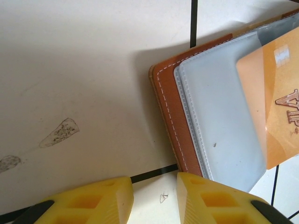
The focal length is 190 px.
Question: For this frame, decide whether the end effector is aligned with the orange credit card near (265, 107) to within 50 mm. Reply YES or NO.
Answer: NO

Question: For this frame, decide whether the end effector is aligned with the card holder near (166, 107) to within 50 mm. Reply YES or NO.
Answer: YES

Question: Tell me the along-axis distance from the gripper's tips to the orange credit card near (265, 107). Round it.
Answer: The orange credit card near (265, 107) is 3 cm ahead.

